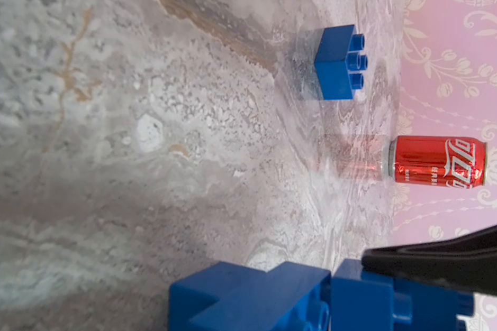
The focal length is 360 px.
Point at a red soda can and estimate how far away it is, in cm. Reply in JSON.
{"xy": [437, 169], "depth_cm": 47.9}
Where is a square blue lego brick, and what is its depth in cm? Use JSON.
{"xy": [392, 330], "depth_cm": 11.2}
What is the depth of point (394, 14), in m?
0.487
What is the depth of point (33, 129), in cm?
7.3
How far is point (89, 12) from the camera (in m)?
0.083
